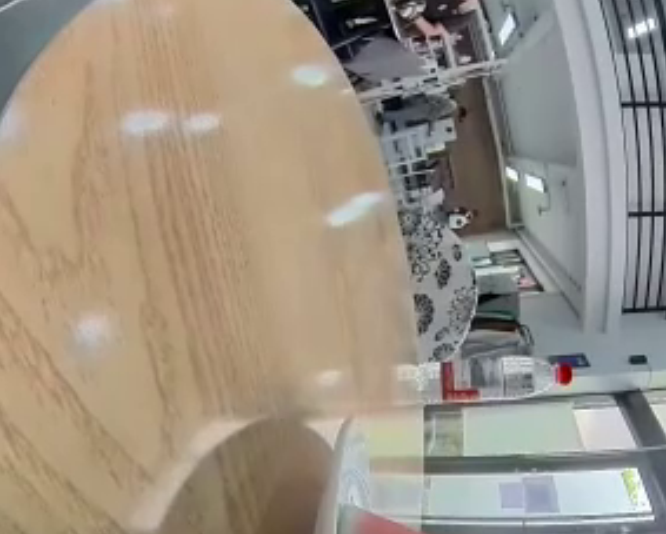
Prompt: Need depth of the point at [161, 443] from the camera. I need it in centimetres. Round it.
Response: 7 centimetres

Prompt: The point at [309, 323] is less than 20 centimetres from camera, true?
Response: Yes

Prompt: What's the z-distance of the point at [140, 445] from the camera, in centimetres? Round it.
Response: 6 centimetres

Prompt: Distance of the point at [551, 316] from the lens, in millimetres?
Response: 4005 millimetres

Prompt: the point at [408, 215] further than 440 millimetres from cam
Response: Yes

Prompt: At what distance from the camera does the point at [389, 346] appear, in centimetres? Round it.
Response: 32 centimetres

